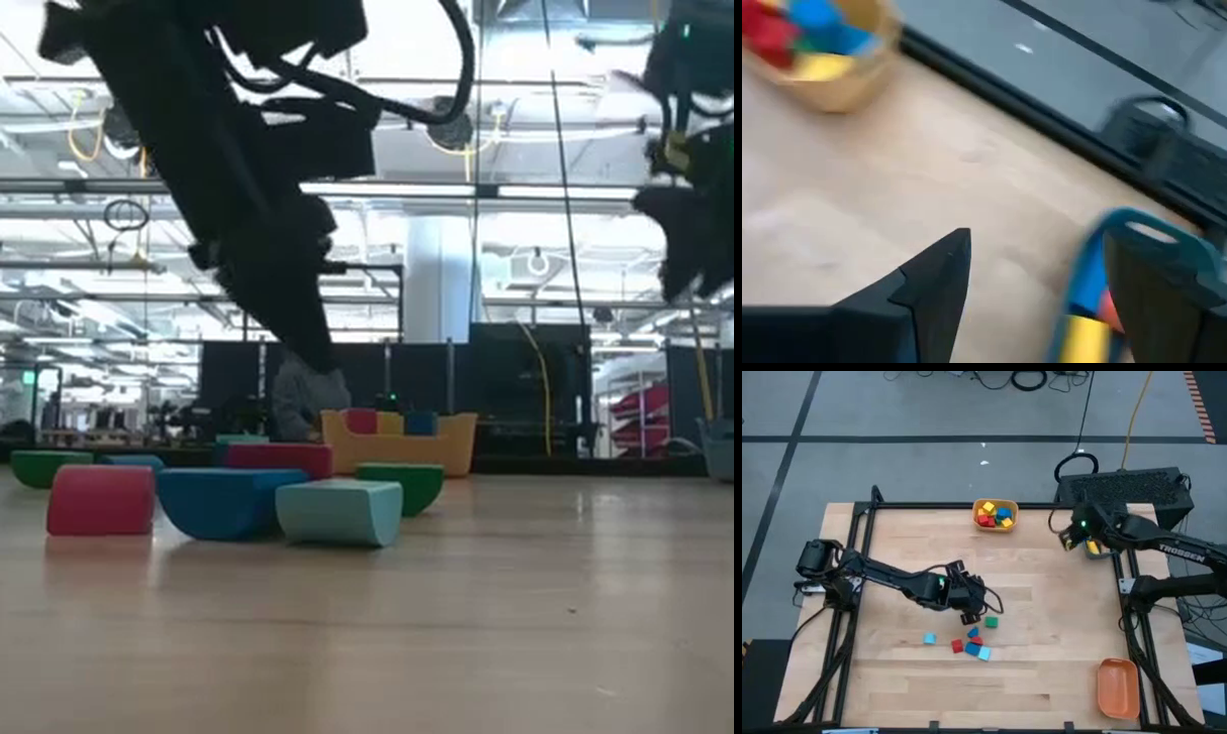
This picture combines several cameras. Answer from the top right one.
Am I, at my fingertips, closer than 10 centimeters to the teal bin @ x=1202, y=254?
Nope.
